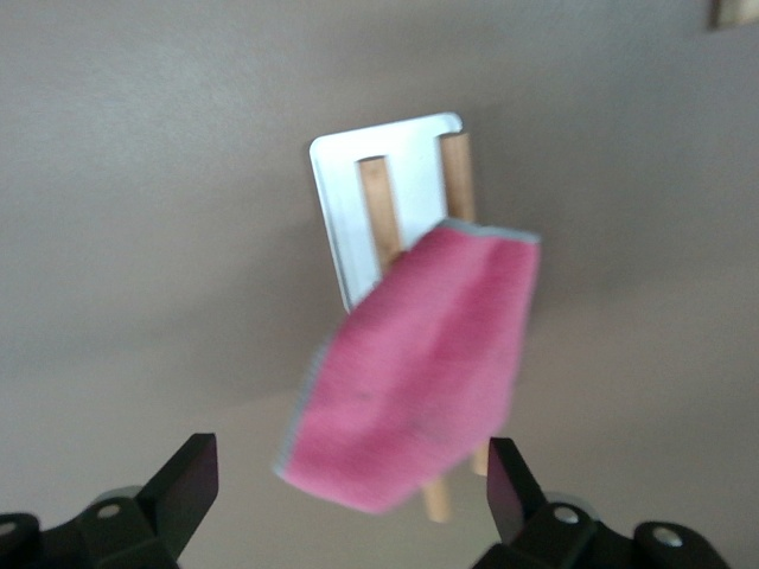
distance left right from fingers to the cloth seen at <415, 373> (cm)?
right by 2.7
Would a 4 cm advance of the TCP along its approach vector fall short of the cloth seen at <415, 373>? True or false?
True.
